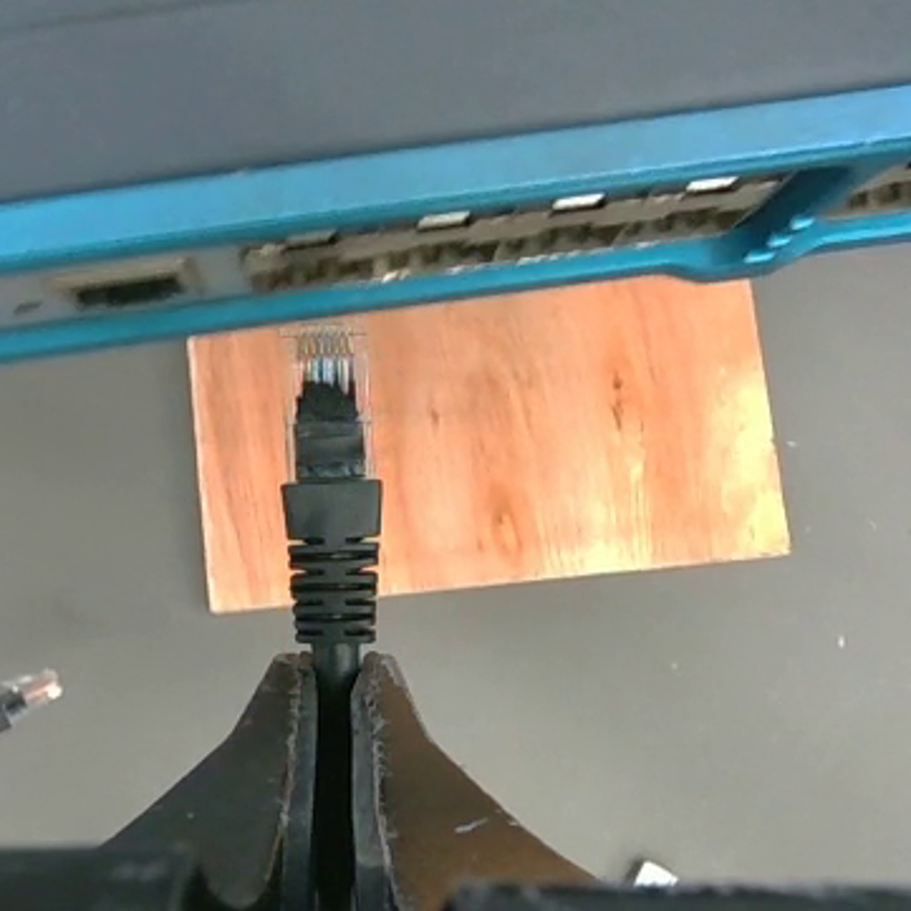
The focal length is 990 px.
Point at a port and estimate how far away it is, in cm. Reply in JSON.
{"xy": [596, 223], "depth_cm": 10.9}
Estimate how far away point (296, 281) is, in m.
0.118
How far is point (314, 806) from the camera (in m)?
0.093
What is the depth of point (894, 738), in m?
0.380
